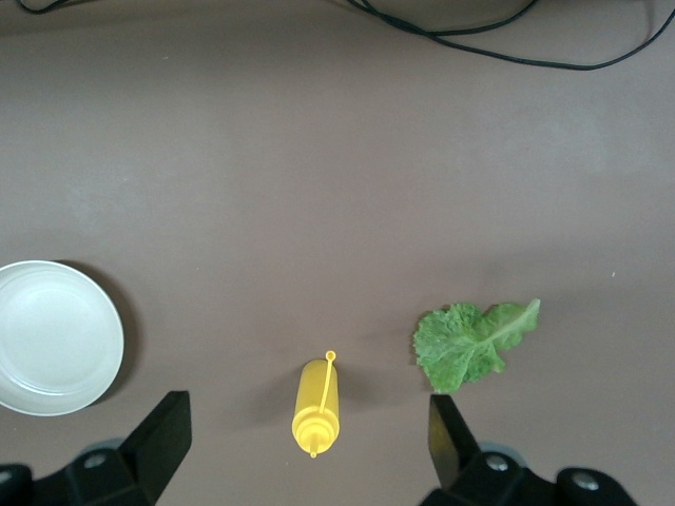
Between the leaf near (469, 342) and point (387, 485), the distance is 0.236 metres.
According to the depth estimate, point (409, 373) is 0.553 metres from the camera.
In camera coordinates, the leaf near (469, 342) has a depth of 0.530 metres.
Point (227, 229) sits 0.524 metres from the camera.
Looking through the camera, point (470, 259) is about 0.542 metres away.
